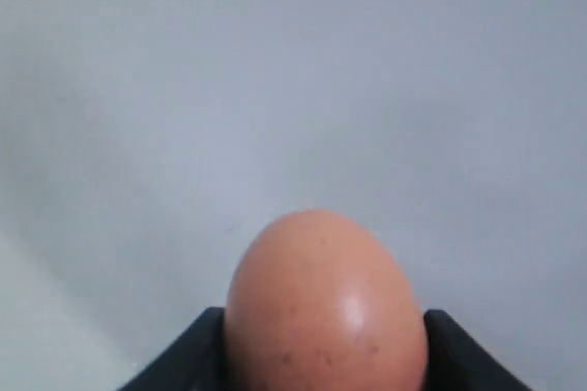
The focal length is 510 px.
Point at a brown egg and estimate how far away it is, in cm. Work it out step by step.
Pixel: (327, 344)
Endpoints: (227, 344), (427, 344)
Apparent size = 427 - 227 = 200 px
Physical size: about 4.1 cm
Depth = focal length * physical size / apparent size = 510 * 4.1 / 200 = 10.5 cm
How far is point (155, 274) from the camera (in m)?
0.51
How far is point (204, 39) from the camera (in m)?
0.38
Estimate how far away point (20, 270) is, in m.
0.53
